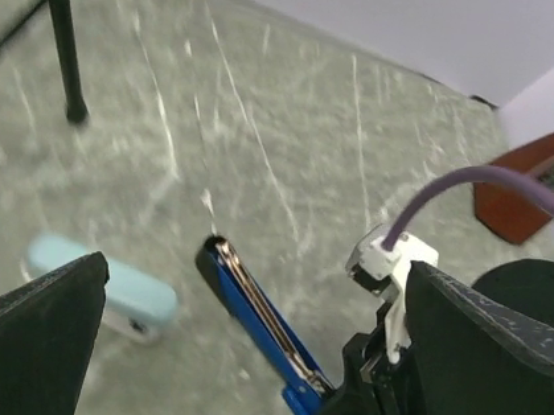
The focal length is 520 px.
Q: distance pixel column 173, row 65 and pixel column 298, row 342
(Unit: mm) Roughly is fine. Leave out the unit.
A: 317
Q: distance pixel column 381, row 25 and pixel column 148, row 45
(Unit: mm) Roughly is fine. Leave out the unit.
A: 377
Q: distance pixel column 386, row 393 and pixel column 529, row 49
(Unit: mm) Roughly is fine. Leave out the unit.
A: 735
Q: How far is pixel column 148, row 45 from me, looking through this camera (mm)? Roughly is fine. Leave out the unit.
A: 544
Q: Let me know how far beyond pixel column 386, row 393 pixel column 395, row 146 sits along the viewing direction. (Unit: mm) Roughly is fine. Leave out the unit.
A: 383
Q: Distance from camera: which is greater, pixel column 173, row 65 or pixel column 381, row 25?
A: pixel column 381, row 25
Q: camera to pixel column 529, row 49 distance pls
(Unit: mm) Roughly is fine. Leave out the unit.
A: 848
